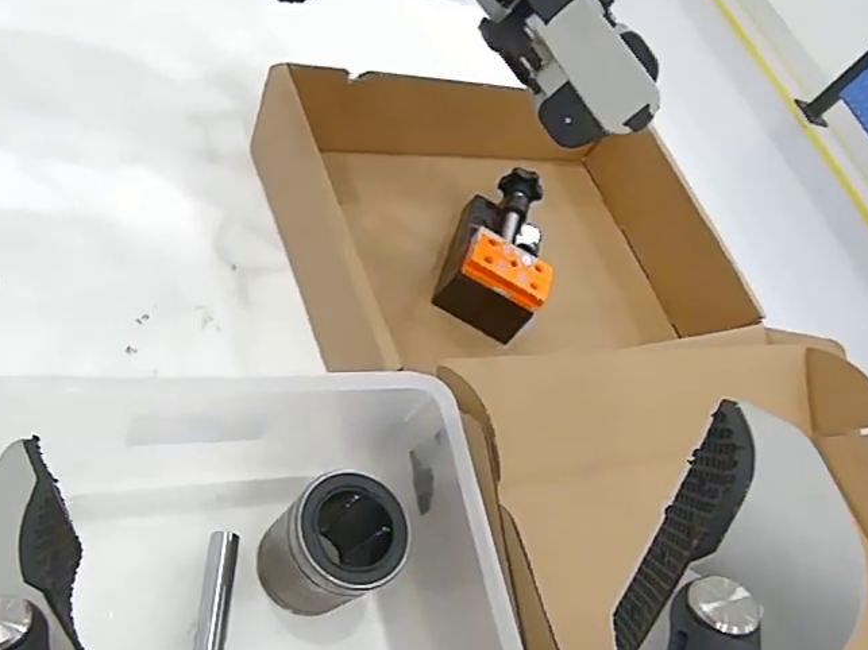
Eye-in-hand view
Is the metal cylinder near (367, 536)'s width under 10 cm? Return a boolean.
True
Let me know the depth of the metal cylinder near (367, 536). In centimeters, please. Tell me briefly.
Its depth is about 29 cm.
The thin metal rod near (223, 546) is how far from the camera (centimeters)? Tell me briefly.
Depth: 31 cm.
